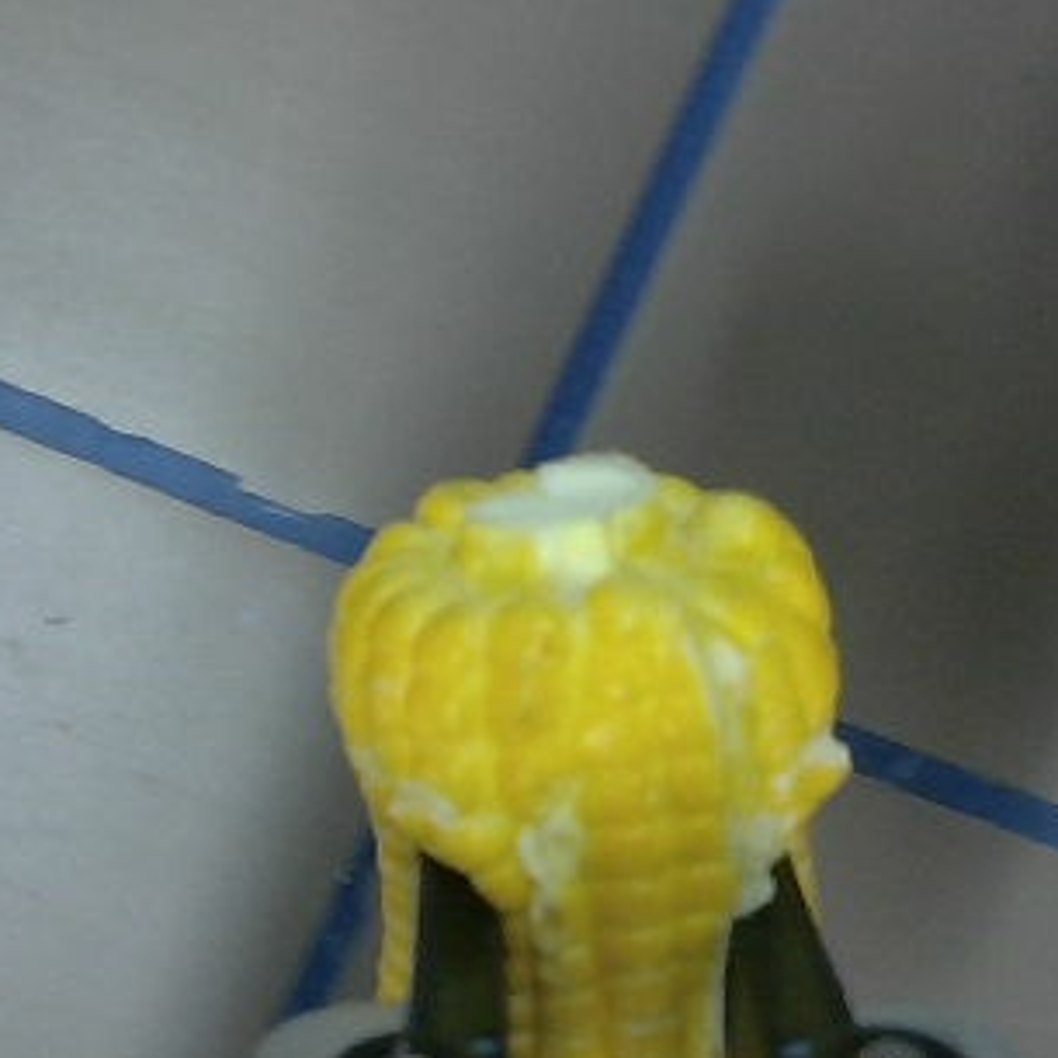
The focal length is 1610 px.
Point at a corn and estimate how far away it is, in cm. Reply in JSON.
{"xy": [584, 653], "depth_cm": 13.8}
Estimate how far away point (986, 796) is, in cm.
36.5
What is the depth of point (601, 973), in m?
0.138
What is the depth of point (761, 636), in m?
0.143
